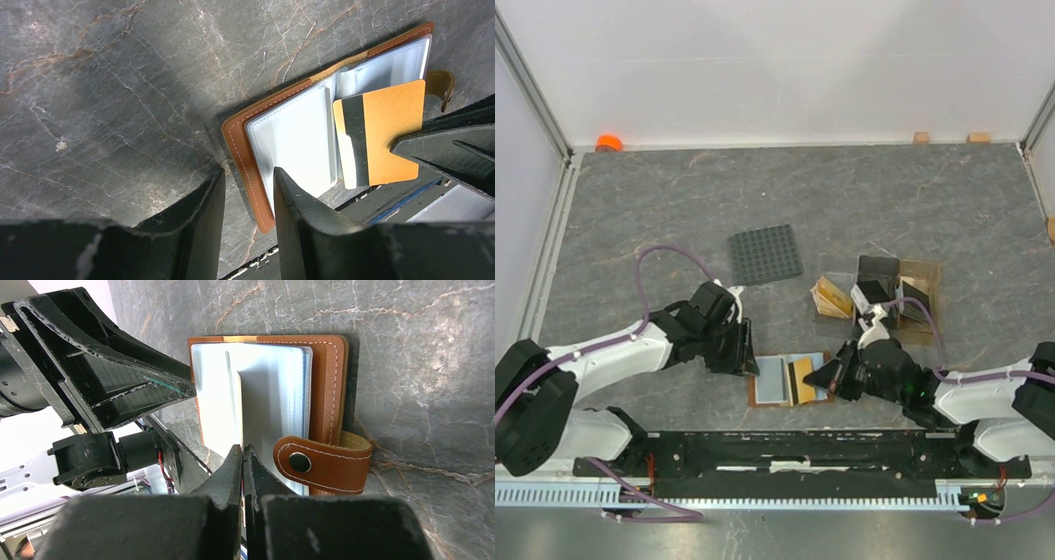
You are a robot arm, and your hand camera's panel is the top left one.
Where along the depth axis is the brown leather card holder at pixel (x=237, y=142), counting from the camera?
Options: 6 in | 12 in
=> 6 in
how far is it the brown leather card holder at pixel (x=237, y=142) to the worktop at pixel (x=105, y=88)
Options: 1 in | 3 in | 2 in
=> 3 in
Please report the distance between the lens and the spot at (x=200, y=22).
Options: 4 in | 8 in | 1 in | 2 in
=> 4 in
Is the worktop at pixel (x=105, y=88) located more distant from the camera compared to the spot at (x=472, y=74)?
Options: Yes | No
=> No
Depth-wise, the spot at (x=353, y=12) or the spot at (x=75, y=35): which comes first?
Options: the spot at (x=75, y=35) | the spot at (x=353, y=12)
=> the spot at (x=75, y=35)
